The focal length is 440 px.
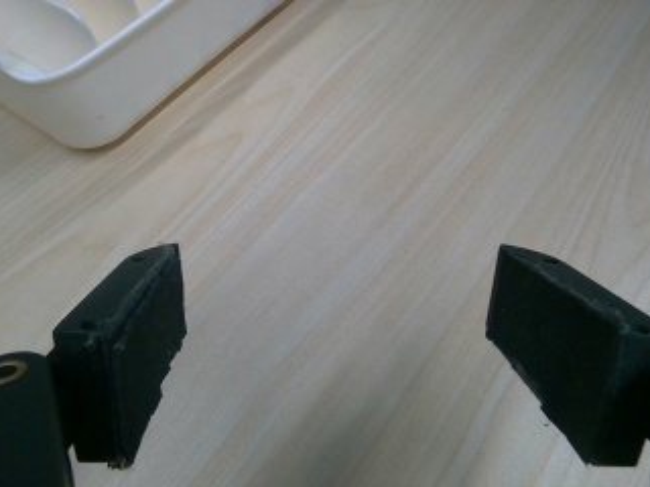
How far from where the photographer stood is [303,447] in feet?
0.473

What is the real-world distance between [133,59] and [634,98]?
237 millimetres

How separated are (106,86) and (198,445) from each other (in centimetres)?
15.4

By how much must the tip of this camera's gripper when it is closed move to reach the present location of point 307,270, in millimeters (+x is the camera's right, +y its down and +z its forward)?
(-10, 3, 64)

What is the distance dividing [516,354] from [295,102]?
17.6 centimetres

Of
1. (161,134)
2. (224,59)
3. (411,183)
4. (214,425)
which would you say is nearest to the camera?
(214,425)

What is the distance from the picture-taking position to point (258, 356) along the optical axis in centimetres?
16.0

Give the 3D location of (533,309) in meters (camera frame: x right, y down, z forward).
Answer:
(0.040, 0.013, 0.088)

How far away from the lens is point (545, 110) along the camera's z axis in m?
0.218

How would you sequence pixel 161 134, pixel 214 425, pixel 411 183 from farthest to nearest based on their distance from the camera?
1. pixel 161 134
2. pixel 411 183
3. pixel 214 425

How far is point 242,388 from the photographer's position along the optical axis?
0.507 feet

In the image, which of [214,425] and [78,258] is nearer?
[214,425]

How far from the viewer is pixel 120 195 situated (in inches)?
7.96

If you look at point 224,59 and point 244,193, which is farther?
point 224,59

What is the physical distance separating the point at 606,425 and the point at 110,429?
0.254 ft

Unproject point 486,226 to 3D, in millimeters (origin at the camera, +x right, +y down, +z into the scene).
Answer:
(66, -7, 186)

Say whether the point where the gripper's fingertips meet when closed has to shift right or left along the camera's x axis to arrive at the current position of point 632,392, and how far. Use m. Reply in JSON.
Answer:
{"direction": "right", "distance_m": 0.044}

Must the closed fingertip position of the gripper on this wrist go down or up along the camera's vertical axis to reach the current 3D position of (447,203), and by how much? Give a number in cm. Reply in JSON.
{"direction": "up", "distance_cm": 2.4}

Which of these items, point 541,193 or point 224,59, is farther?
point 224,59

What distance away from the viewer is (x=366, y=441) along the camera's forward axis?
14.5 centimetres

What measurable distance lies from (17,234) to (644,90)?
30.6 cm

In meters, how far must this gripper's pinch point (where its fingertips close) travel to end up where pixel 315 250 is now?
0.069

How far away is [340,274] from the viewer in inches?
6.94

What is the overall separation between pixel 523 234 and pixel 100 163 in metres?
0.198

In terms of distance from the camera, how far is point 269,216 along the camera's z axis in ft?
0.632

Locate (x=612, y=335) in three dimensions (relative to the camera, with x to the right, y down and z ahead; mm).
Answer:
(44, 14, 69)

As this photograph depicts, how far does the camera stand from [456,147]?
0.209 meters
